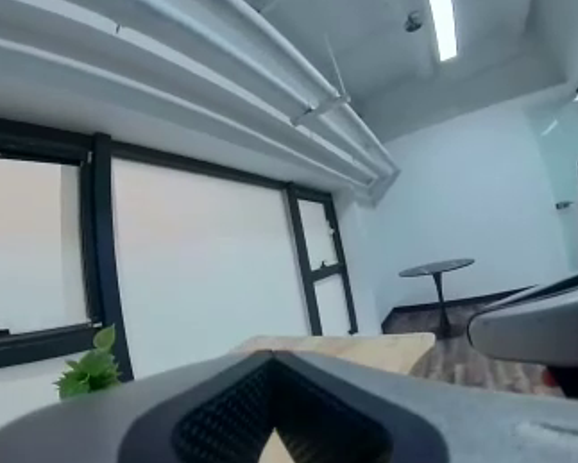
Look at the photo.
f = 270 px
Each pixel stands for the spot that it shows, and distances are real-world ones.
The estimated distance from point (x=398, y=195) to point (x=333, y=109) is 2.218 m.
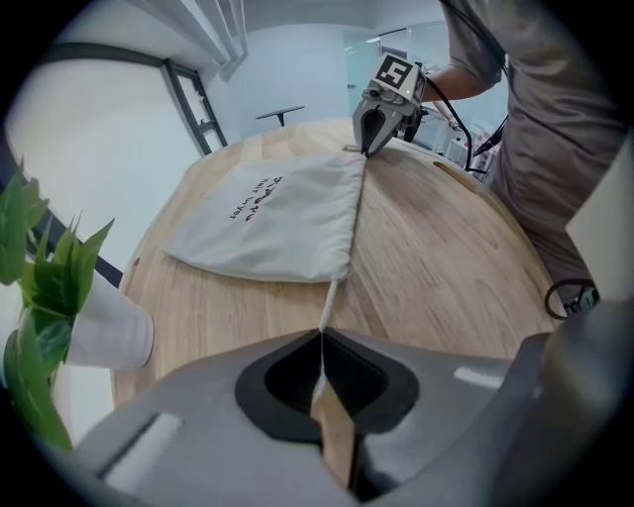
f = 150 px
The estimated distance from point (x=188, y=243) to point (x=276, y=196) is 0.159 m.
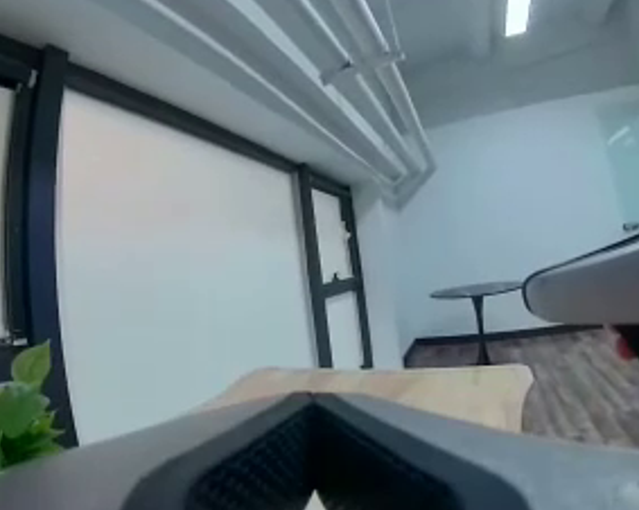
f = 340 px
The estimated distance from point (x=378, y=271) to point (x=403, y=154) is 1.108 m.
